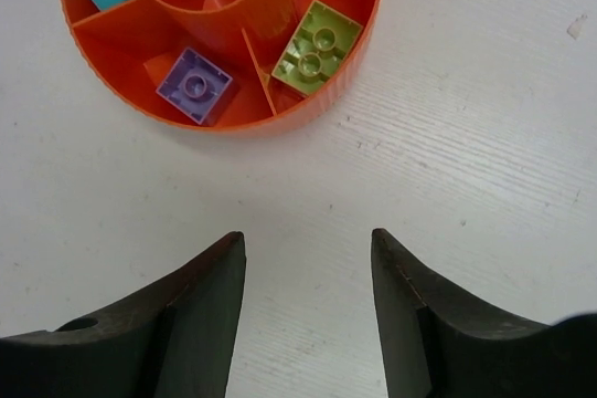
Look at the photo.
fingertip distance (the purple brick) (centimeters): 14
